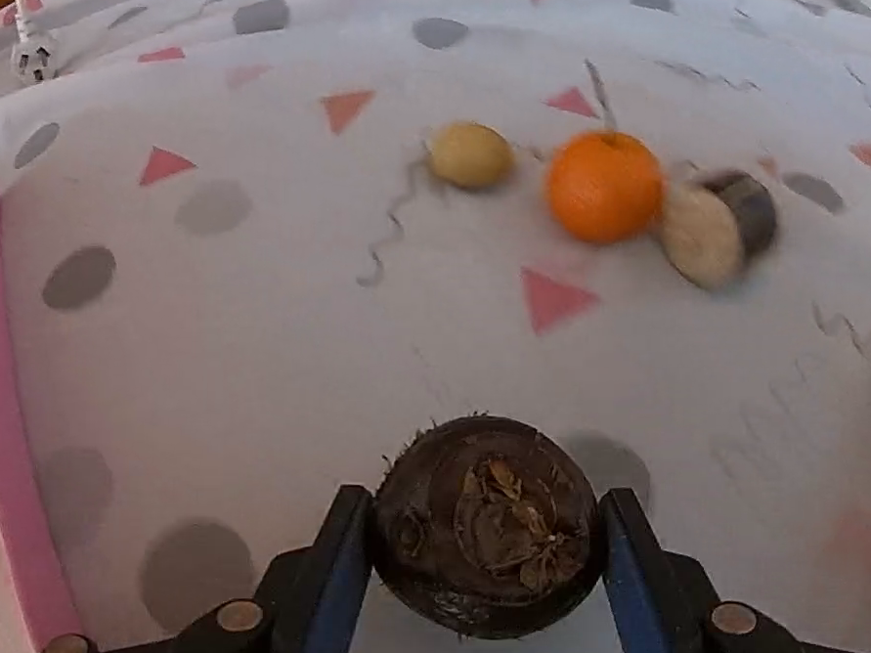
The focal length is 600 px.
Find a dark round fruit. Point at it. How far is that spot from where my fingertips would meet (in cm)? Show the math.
Where the fingertips would meet: at (482, 499), depth ~ 13.1 cm
Dark round fruit: at (486, 529), depth ~ 10.2 cm
Forward = object depth - fingertip depth = 10.2 - 13.1 = -2.9 cm
Right of the fingertips ~ 0.1 cm
Down from the fingertips ~ -0.2 cm
Distance = sqrt(forward**2 + right**2 + down**2) = sqrt((-2.9)**2 + 0.1**2 + (-0.2)**2) = 2.9 cm
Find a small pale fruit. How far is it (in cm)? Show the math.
Position in the image: (469, 154)
Edges: (431, 139), (508, 171)
Span in the image = sqrt((508 - 431)**2 + (171 - 139)**2) = 83 px
Actual span ~ 3.1 cm
Distance = focal length * actual span / span in the image = 600 * 3.1 / 83 = 22.4 cm
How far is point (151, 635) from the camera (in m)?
0.115
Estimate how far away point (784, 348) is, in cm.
18.3
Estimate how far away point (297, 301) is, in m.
0.179
